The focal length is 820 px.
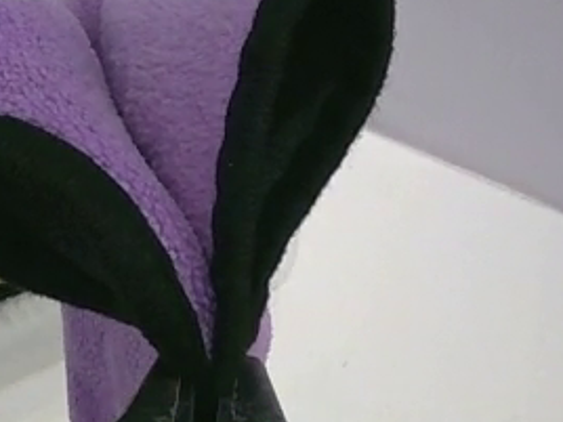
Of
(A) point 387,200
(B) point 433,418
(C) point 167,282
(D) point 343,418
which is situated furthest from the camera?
(A) point 387,200

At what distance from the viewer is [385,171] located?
0.64m

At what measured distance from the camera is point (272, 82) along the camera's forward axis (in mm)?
122

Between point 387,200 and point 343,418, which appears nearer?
point 343,418

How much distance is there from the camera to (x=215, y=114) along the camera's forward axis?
0.12m

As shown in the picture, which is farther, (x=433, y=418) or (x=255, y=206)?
(x=433, y=418)

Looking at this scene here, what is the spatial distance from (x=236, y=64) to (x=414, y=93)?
51.3 cm

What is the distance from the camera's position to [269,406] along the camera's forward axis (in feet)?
0.36

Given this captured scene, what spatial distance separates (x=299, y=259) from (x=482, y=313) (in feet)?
0.56

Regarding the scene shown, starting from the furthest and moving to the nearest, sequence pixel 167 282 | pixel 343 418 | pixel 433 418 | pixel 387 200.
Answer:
1. pixel 387 200
2. pixel 433 418
3. pixel 343 418
4. pixel 167 282

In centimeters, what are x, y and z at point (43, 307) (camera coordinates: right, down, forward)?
(-12.9, 5.2, 43.7)

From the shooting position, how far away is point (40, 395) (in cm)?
42.3

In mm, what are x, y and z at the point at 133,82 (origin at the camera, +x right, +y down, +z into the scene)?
(-24, -20, 132)

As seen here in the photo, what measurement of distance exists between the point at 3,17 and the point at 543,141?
598mm

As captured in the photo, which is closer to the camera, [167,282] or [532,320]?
[167,282]

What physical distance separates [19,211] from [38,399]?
323 millimetres

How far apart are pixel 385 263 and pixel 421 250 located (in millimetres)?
40

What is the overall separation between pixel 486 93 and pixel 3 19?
0.53 m

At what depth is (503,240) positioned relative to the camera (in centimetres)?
69.2

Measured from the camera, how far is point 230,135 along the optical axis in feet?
0.40

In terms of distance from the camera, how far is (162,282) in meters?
0.12

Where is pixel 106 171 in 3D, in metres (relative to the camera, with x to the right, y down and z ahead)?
(-0.025, -0.006, 0.118)

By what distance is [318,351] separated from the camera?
0.54 meters
